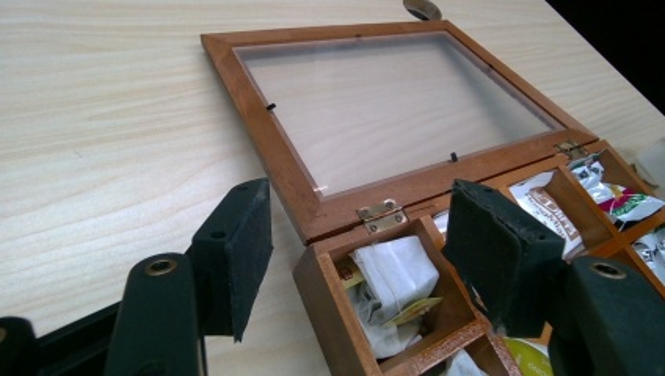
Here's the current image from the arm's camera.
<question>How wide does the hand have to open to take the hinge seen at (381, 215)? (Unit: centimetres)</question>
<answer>1.4 cm</answer>
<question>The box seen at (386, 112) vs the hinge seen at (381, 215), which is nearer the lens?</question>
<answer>The hinge</answer>
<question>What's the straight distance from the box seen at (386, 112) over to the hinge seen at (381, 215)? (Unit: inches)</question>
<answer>5.6 in</answer>
